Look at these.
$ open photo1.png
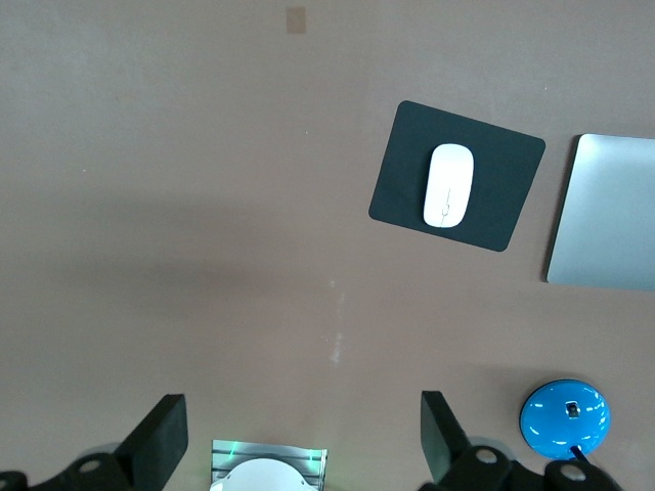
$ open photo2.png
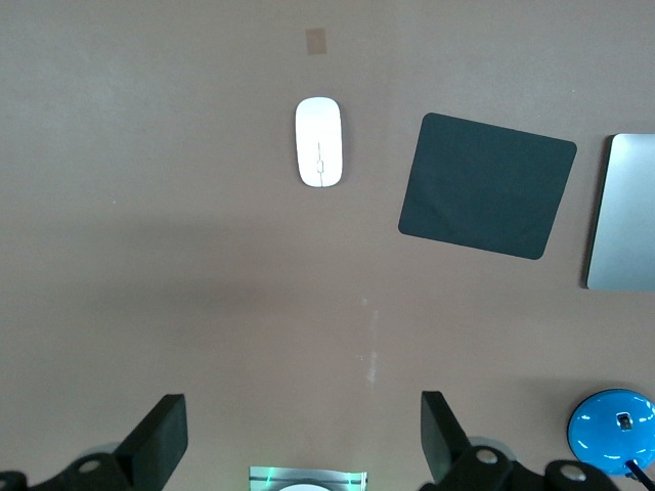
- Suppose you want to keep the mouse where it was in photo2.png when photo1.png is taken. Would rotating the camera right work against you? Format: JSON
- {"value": "no"}
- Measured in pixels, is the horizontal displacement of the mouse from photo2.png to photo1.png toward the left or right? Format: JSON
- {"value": "right"}
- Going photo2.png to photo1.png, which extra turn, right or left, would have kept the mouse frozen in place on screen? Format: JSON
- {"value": "right"}
